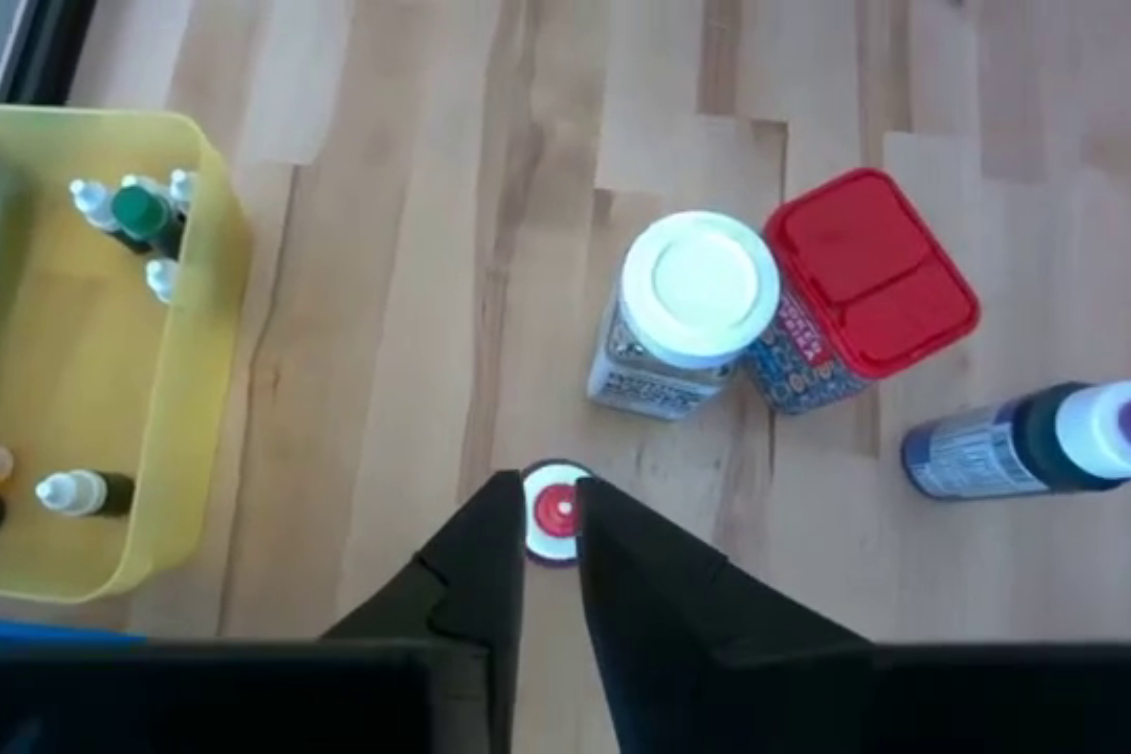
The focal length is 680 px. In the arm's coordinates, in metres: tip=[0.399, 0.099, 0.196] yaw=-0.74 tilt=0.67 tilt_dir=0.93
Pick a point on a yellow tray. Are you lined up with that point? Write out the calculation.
Yellow tray: pixel (200, 315)
Spot straight below the gripper: (549, 565)
Gap right in the image ≈ -0.136 m
Gap up in the image ≈ 0.096 m
Image right, in the arm's axes = (cos(yaw), sin(yaw)) = (cos(-0.74), sin(-0.74)) = (0.738, -0.674)
Image up, in the arm's axes = (-sin(yaw), cos(yaw)) = (0.674, 0.738)
Move = gap right * image right + gap up * image up = -0.136 * (0.738, -0.674) + 0.096 * (0.674, 0.738) = (-0.036, 0.163) m
New position = tip + move = (0.399, 0.099) + (-0.036, 0.163) = (0.363, 0.262) m
Length of the move = sqrt((-0.036)^2 + 0.163^2) = 0.167 m
Lined up (within 0.02 m)? 0.167 >= 0.02, so no
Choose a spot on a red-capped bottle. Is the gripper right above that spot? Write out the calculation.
Red-capped bottle: pixel (556, 516)
Spot straight below the gripper: (549, 565)
Gap right in the image ≈ 0.002 m
Gap up in the image ≈ 0.008 m
Image right, in the arm's axes = (cos(yaw), sin(yaw)) = (cos(-0.74), sin(-0.74)) = (0.738, -0.674)
Image up, in the arm's axes = (-sin(yaw), cos(yaw)) = (0.674, 0.738)
Move = gap right * image right + gap up * image up = 0.002 * (0.738, -0.674) + 0.008 * (0.674, 0.738) = (0.007, 0.005) m
New position = tip + move = (0.399, 0.099) + (0.007, 0.005) = (0.406, 0.104) m
Length of the move = sqrt(0.007^2 + 0.005^2) = 0.009 m
Lined up (within 0.02 m)? 0.009 < 0.02, so yes
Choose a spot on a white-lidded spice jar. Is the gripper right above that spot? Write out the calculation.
White-lidded spice jar: pixel (690, 315)
Spot straight below the gripper: (549, 565)
Gap right in the image ≈ 0.042 m
Gap up in the image ≈ 0.063 m
Image right, in the arm's axes = (cos(yaw), sin(yaw)) = (cos(-0.74), sin(-0.74)) = (0.738, -0.674)
Image up, in the arm's axes = (-sin(yaw), cos(yaw)) = (0.674, 0.738)
Move = gap right * image right + gap up * image up = 0.042 * (0.738, -0.674) + 0.063 * (0.674, 0.738) = (0.073, 0.018) m
New position = tip + move = (0.399, 0.099) + (0.073, 0.018) = (0.472, 0.117) m
Length of the move = sqrt(0.073^2 + 0.018^2) = 0.075 m
Lined up (within 0.02 m)? 0.075 >= 0.02, so no
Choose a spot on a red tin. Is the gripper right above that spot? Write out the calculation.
Red tin: pixel (863, 283)
Spot straight below the gripper: (549, 565)
Gap right in the image ≈ 0.104 m
Gap up in the image ≈ 0.083 m
Image right, in the arm's axes = (cos(yaw), sin(yaw)) = (cos(-0.74), sin(-0.74)) = (0.738, -0.674)
Image up, in the arm's axes = (-sin(yaw), cos(yaw)) = (0.674, 0.738)
Move = gap right * image right + gap up * image up = 0.104 * (0.738, -0.674) + 0.083 * (0.674, 0.738) = (0.133, -0.009) m
New position = tip + move = (0.399, 0.099) + (0.133, -0.009) = (0.532, 0.090) m
Length of the move = sqrt(0.133^2 + (-0.009)^2) = 0.133 m
Lined up (within 0.02 m)? 0.133 >= 0.02, so no
